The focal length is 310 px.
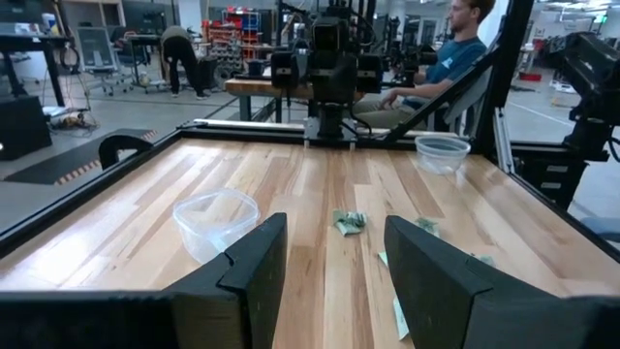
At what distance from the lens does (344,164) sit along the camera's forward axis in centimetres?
65.1

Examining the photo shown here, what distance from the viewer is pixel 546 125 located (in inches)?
125.80

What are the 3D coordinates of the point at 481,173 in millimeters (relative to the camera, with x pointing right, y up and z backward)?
(347, 9, -638)

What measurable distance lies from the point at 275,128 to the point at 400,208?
0.43 metres

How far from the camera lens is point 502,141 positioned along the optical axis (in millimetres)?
677

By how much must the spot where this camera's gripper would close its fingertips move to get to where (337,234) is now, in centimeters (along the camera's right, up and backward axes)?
(2.4, -5.6, -31.0)

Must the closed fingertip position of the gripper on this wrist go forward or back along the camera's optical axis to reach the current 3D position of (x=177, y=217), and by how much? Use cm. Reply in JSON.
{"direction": "forward", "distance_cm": 23.7}

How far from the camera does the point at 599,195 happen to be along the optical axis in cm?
222.5

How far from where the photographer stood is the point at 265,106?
2056 mm

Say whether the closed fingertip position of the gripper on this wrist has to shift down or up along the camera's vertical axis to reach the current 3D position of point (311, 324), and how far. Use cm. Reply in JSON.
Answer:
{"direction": "down", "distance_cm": 11.5}

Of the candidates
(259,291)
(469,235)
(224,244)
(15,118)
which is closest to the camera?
(259,291)

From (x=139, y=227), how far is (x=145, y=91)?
17.170 ft

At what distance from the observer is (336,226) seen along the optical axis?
437 mm

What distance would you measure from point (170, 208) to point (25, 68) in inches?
176.97

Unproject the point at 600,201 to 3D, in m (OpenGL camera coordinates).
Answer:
(1.980, -0.162, -2.135)

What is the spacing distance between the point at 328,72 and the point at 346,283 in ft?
1.15

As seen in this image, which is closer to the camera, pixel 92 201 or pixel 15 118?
pixel 92 201

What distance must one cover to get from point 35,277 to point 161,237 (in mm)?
125

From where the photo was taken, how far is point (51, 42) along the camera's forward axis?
11.440 ft

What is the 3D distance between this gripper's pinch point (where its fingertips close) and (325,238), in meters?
0.31

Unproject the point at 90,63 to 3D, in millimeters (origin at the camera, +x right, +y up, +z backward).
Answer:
(-2937, 1509, -4107)

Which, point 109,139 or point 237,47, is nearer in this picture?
point 109,139

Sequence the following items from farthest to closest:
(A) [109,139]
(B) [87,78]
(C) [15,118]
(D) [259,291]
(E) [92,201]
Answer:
(B) [87,78] → (C) [15,118] → (A) [109,139] → (E) [92,201] → (D) [259,291]

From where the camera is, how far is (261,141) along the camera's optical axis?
2.509ft

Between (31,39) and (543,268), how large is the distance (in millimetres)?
4628

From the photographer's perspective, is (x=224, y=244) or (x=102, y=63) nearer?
(x=224, y=244)

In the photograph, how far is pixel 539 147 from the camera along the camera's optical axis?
711mm
